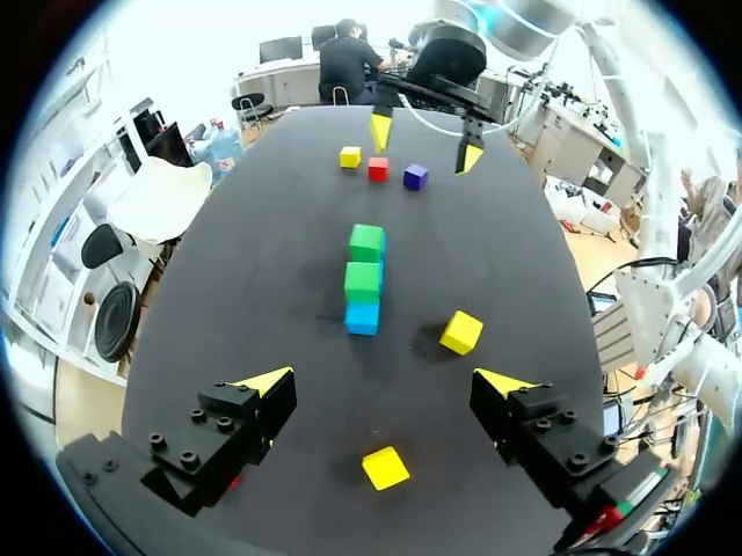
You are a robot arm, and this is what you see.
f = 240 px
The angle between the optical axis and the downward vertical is 32 degrees.
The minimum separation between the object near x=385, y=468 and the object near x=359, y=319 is 4 inches.
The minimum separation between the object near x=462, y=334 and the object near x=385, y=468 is 5 inches.
